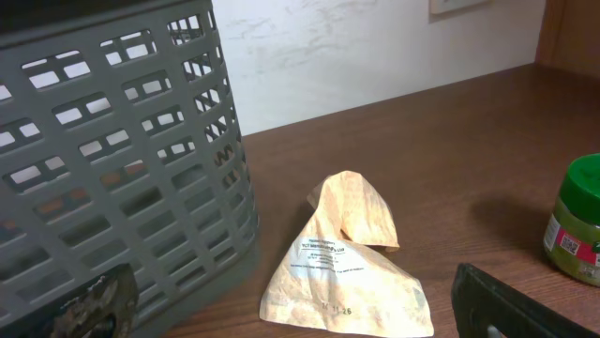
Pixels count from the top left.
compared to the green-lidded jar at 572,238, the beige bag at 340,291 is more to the left in this shot.
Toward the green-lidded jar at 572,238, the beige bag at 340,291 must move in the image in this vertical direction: up.
